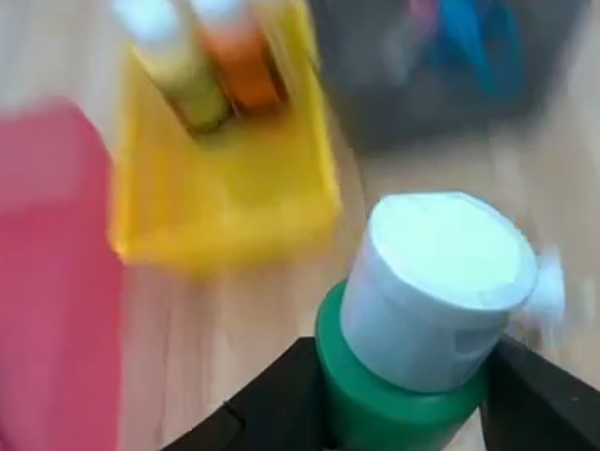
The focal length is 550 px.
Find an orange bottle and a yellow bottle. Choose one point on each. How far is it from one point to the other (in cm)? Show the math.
Orange bottle: at (231, 27), depth ≈ 27.6 cm
Yellow bottle: at (172, 54), depth ≈ 28.1 cm
Gap in the image plane ≈ 3.4 cm
Depth gap = 28.1 − 27.6 = 0.5 cm
Total distance = √(gap in the image plane² + depth gap²) = √(3.4² + 0.5²) = 3.4 cm
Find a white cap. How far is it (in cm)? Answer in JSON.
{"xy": [145, 10], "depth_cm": 27.1}
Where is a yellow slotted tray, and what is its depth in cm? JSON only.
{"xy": [227, 201], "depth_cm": 33.7}
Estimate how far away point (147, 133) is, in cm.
31.6
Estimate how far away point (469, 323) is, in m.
0.075
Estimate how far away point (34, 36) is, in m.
0.450
